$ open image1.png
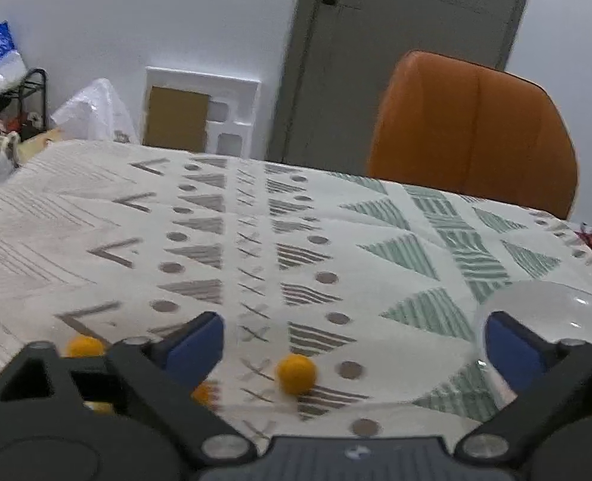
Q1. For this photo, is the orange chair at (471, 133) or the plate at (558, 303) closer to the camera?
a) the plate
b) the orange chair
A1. a

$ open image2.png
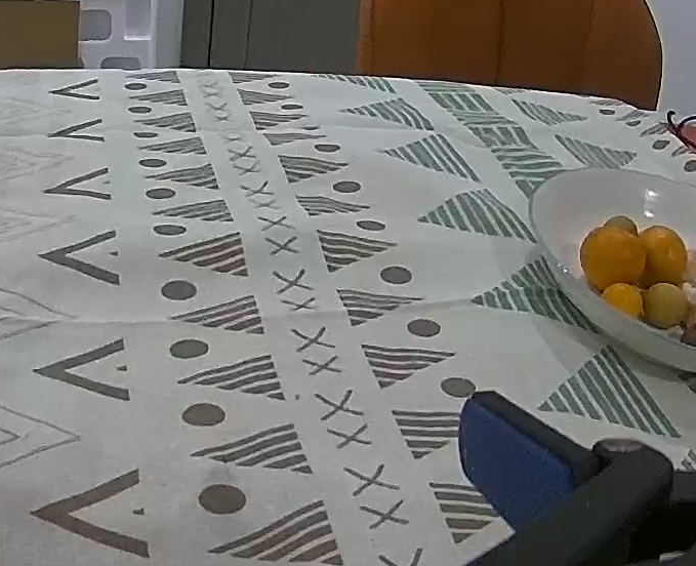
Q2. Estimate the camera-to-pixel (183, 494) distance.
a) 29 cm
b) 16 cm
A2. a

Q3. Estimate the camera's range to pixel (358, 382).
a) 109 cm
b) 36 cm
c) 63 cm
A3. b

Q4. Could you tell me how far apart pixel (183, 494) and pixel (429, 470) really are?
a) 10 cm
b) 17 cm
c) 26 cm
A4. a

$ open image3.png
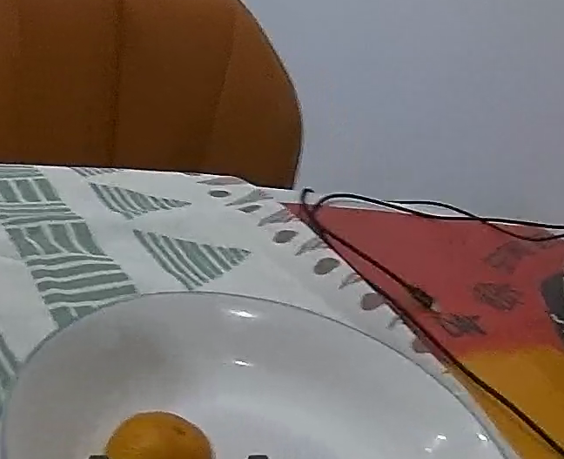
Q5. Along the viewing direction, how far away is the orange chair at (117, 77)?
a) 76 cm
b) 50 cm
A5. a

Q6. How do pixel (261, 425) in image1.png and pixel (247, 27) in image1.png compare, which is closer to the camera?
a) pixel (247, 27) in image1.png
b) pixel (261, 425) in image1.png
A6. b

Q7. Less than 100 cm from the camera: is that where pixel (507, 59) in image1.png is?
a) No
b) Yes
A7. a

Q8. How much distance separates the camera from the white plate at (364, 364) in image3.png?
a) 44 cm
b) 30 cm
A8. b

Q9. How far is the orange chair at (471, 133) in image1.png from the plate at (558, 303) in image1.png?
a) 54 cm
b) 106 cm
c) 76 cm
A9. a

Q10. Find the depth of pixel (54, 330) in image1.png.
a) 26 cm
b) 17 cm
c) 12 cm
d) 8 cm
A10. a

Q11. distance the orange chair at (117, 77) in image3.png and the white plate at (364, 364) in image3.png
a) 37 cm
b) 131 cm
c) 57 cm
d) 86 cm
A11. c

